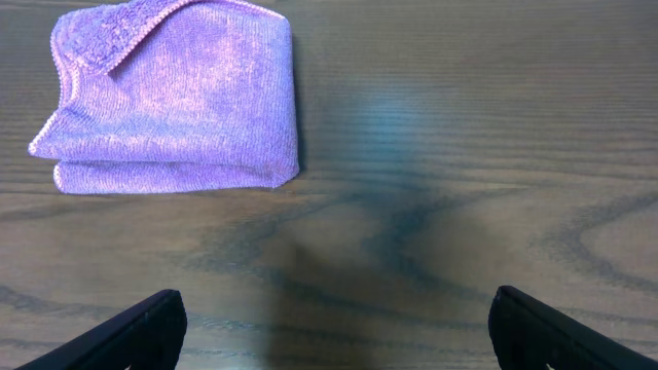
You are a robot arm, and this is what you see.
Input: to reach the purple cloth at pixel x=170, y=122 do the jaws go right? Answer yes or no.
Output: No.
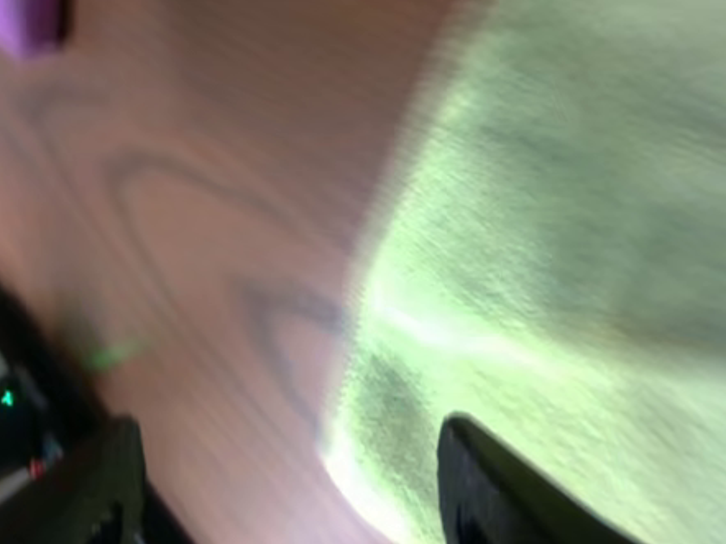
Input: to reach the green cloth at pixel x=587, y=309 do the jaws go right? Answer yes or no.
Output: Yes.
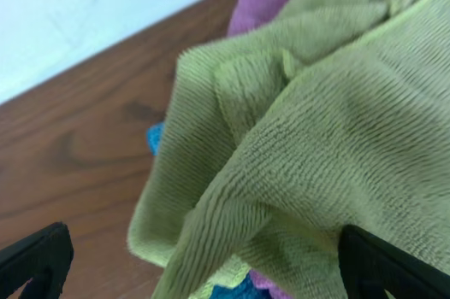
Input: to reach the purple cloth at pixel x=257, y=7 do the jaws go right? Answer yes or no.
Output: Yes.
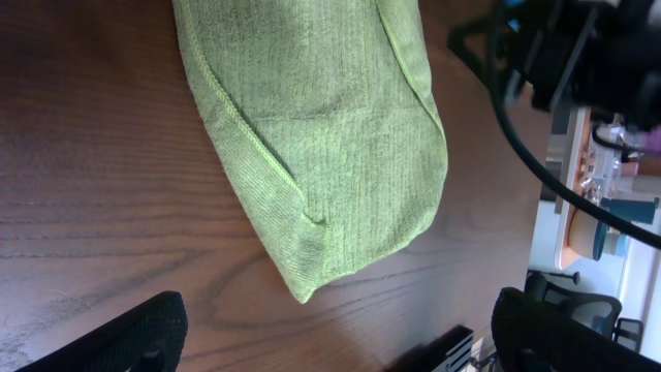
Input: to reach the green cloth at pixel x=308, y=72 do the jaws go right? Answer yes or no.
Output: No.
